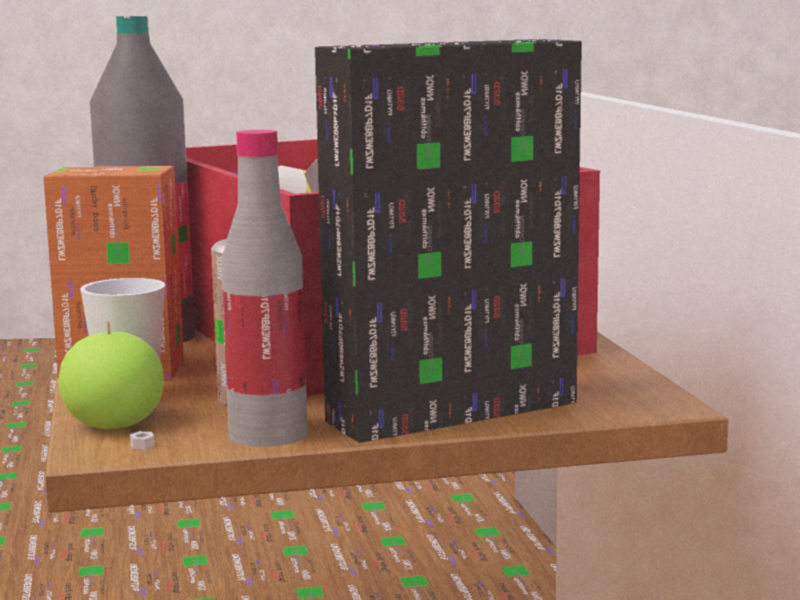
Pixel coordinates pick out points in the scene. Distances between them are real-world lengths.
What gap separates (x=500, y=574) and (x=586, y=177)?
4.182 ft

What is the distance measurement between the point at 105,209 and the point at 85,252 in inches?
1.65

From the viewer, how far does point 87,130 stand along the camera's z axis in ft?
12.818

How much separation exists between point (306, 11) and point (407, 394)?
2987 mm

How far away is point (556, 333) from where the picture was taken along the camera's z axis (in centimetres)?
107.7

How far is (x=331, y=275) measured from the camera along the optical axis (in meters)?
1.017

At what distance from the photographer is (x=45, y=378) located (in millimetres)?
3603

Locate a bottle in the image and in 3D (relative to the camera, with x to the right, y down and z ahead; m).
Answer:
(263, 305), at (-0.099, 0.004, 0.982)

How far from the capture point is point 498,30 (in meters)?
3.891

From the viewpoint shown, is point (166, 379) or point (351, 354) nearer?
point (351, 354)

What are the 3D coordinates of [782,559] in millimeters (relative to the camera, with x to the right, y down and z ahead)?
(379, 257, 1341)

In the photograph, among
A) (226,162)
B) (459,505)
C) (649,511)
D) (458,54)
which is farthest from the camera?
(459,505)

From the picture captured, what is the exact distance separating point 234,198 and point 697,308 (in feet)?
1.868

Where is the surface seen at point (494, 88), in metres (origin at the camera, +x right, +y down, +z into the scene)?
(0.070, -0.158, 1.007)

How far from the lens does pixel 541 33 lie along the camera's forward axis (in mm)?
3898

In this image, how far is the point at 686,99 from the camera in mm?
3956

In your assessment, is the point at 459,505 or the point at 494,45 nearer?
the point at 494,45

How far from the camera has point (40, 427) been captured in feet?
10.465
